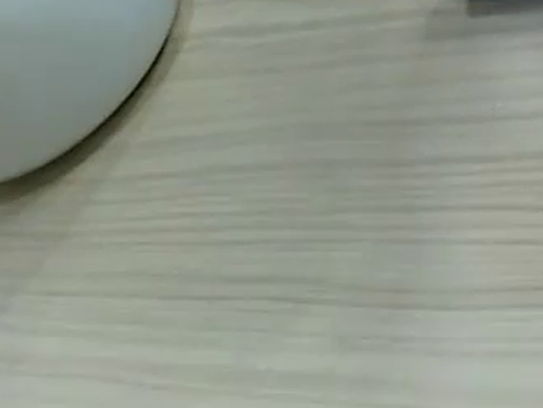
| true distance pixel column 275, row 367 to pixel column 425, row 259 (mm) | 27 |
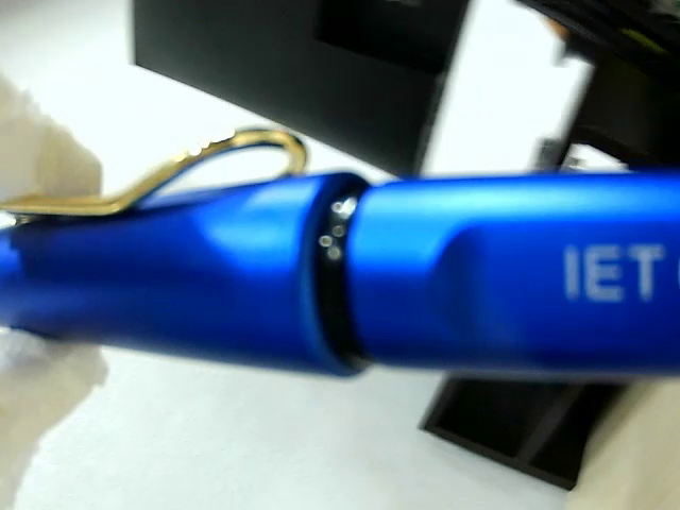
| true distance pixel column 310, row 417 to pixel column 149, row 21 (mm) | 472 |
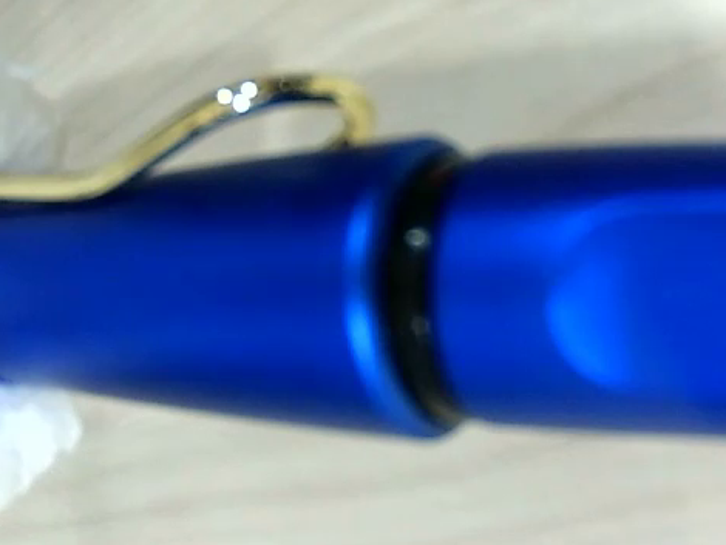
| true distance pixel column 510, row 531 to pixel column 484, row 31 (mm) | 36 |
